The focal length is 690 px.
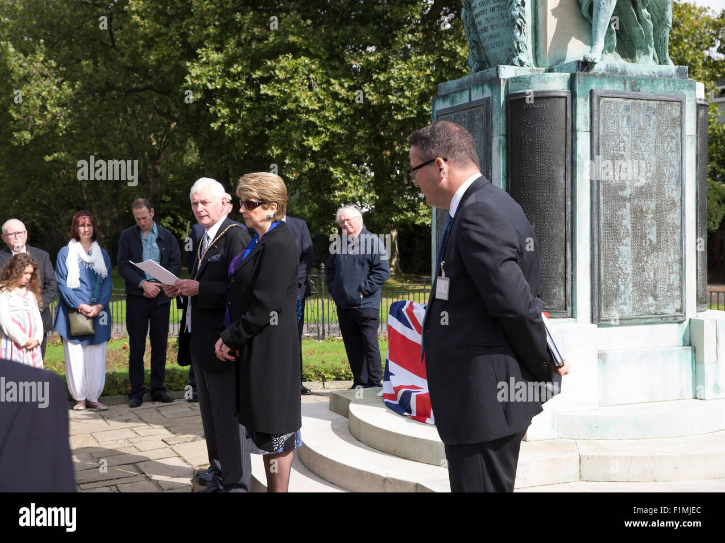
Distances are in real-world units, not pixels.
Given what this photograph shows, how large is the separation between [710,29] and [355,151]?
595 inches

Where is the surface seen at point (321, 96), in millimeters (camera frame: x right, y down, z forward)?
(-1081, -4633, 18246)

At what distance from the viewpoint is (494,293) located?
2.69 metres

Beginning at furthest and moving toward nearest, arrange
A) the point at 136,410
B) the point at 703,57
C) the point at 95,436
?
1. the point at 703,57
2. the point at 136,410
3. the point at 95,436

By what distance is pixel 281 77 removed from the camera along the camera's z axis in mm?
17883

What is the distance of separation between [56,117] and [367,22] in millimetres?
10647

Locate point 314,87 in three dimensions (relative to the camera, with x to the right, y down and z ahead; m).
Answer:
(-1.29, -4.94, 18.48)

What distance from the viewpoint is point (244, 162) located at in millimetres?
20940

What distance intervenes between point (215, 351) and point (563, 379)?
2483 mm

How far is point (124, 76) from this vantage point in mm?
25233

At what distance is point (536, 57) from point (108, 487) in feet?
15.8

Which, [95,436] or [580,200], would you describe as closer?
[580,200]

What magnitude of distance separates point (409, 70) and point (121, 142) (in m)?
11.9

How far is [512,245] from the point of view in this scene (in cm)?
275

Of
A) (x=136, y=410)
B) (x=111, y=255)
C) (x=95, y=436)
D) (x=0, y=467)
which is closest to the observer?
(x=0, y=467)

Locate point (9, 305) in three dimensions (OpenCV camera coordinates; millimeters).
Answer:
(-3436, 335, 6722)

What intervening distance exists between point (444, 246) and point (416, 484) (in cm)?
203

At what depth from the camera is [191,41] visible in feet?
61.4

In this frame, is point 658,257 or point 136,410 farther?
point 136,410

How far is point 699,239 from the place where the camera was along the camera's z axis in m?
5.81

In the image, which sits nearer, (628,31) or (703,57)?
(628,31)

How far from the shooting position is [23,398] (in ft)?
3.50

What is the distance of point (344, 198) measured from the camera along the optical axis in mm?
19436
